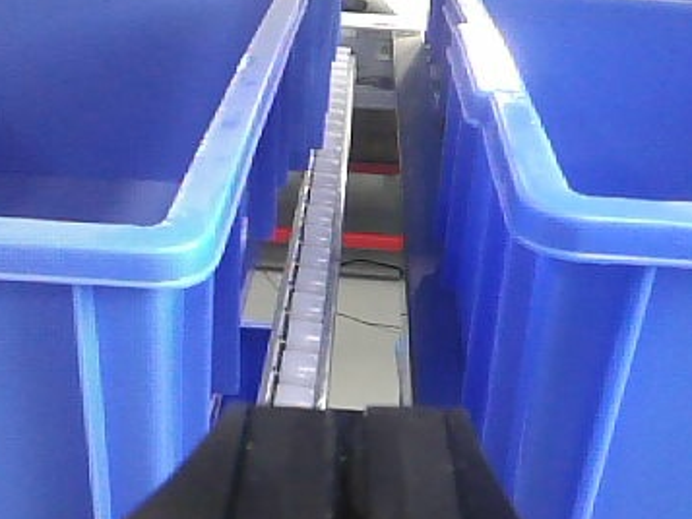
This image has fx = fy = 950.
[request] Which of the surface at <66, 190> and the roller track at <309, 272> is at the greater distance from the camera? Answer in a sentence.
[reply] Between the surface at <66, 190> and the roller track at <309, 272>, the greater distance from the camera belongs to the surface at <66, 190>.
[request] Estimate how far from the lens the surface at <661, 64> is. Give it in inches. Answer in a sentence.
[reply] Seen from the camera, the surface at <661, 64> lies at a depth of 25.7 in.
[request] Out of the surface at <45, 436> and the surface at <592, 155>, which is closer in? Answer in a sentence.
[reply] Of the surface at <45, 436> and the surface at <592, 155>, nearest the camera position is the surface at <45, 436>.
